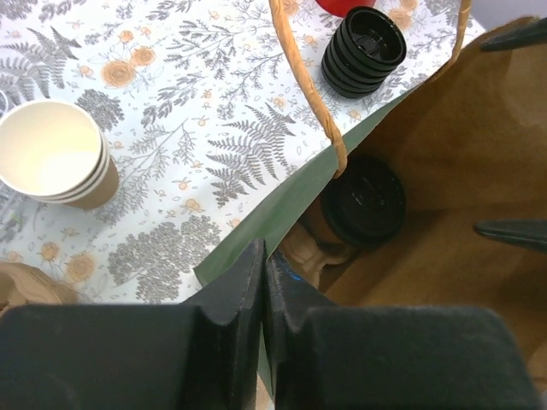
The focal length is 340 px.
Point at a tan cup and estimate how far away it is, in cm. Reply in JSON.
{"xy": [57, 162], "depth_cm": 29.2}
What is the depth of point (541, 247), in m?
0.14
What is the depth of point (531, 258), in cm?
19.8
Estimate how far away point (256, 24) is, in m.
0.48
